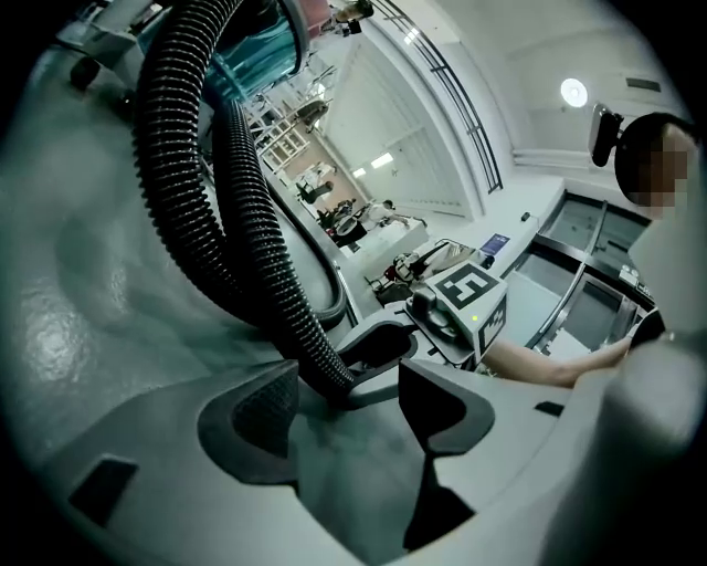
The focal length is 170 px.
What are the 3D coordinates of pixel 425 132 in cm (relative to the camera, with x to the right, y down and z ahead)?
(130.7, -259.9, 225.2)

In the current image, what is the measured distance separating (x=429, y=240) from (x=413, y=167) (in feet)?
6.32

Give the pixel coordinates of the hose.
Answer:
(255, 255)

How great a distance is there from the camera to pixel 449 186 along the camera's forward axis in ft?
9.80

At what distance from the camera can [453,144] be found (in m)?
2.04

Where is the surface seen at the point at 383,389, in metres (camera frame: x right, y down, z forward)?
(0.028, 0.100, 0.132)

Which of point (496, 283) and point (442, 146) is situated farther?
point (442, 146)

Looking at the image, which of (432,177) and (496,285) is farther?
(432,177)

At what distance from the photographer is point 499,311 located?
0.13 meters

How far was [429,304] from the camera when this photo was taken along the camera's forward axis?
17.4 cm

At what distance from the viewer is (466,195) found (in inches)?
98.64

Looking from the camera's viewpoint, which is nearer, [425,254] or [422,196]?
[425,254]

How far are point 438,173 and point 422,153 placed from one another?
0.53 m

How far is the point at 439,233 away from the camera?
3.25 metres

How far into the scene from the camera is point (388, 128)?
117.49 inches

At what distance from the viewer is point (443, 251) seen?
2.29 meters

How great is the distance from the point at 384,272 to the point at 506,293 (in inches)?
110.63

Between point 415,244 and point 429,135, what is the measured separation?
2.04 meters
